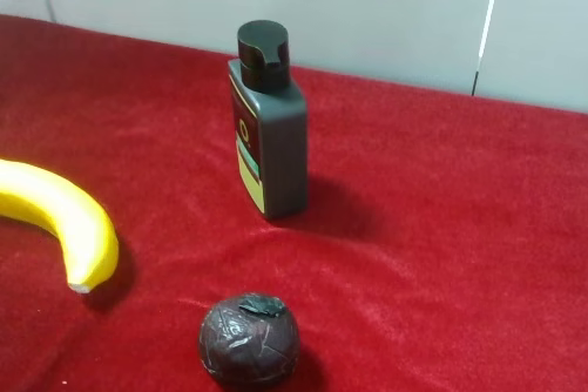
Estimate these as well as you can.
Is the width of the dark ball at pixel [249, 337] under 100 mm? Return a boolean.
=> True
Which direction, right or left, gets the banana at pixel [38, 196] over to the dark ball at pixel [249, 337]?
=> Right
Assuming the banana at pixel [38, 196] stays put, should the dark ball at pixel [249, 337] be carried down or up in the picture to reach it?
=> Up
